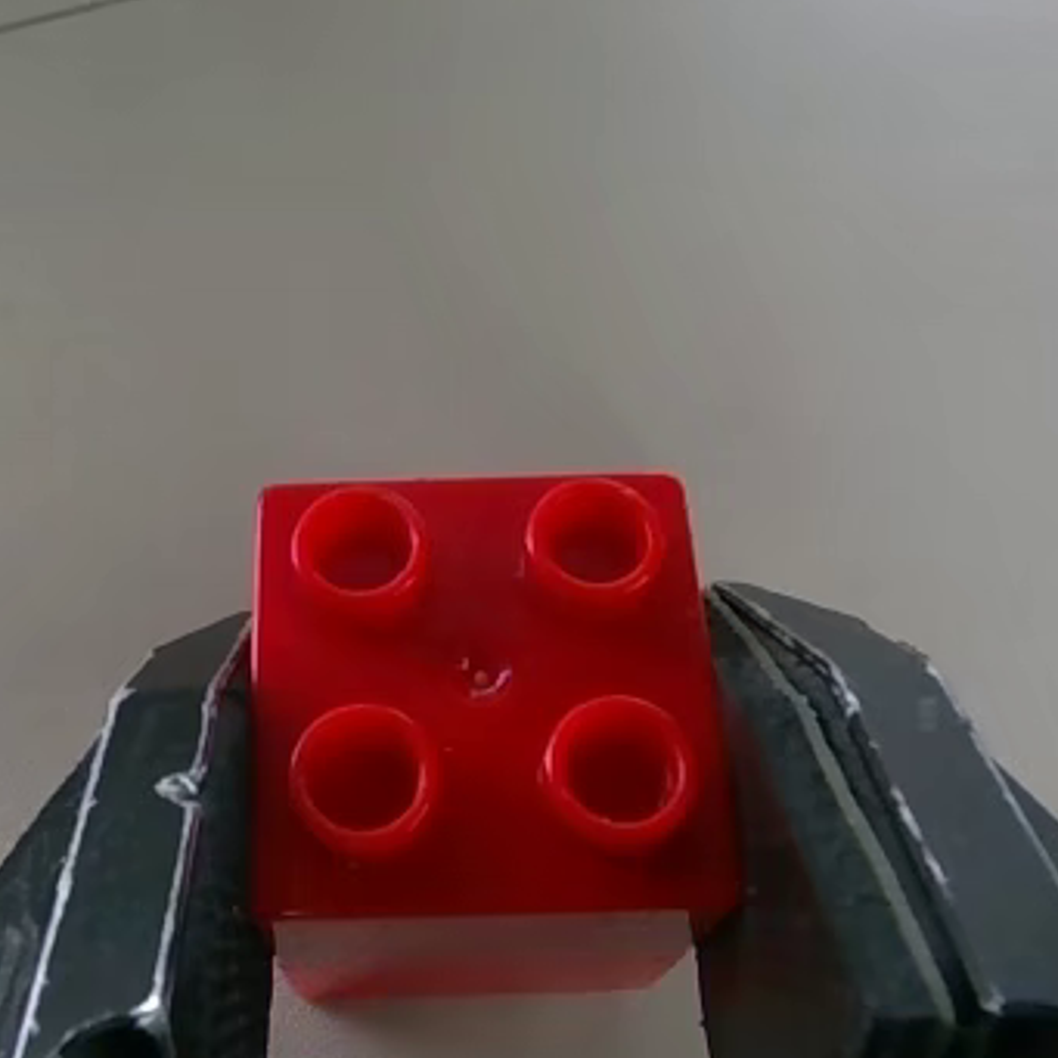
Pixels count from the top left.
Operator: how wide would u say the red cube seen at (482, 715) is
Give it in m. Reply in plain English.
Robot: The real-world width of the red cube seen at (482, 715) is close to 0.03 m.
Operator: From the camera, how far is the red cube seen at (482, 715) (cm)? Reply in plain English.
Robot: The red cube seen at (482, 715) sits 8 cm from the camera.
